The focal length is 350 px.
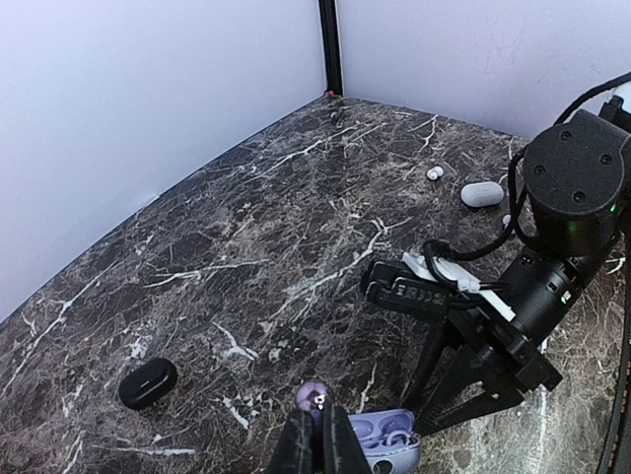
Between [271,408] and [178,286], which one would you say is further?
[178,286]

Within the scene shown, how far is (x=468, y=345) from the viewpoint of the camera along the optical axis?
199 millimetres

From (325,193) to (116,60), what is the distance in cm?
40.1

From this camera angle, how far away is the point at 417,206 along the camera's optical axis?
47.2 centimetres

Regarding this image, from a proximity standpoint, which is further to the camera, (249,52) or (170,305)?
(249,52)

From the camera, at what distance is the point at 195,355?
1.090 ft

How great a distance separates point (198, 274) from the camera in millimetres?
419

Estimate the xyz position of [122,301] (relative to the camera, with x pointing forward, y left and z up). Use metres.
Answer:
(0.395, 0.248, -0.083)

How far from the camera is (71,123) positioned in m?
0.42

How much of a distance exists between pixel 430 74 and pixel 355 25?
0.748ft

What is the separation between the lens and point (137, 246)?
1.559 feet

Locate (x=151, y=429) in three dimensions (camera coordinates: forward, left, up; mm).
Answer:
(271, 155, -184)

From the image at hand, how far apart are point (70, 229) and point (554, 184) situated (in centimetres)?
61.9

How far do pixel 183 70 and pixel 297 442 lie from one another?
63.2cm

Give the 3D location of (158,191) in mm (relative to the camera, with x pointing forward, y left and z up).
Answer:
(598, 290, 85)

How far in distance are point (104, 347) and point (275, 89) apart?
0.63 meters

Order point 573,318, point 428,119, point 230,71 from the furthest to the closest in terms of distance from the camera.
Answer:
point 428,119 → point 230,71 → point 573,318

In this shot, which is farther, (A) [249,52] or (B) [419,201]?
(A) [249,52]

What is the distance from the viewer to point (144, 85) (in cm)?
49.9

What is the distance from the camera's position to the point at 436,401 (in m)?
0.21

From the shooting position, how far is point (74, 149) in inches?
17.38

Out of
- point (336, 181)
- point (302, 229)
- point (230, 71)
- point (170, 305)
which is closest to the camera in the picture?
point (170, 305)

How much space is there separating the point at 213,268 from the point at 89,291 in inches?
7.53
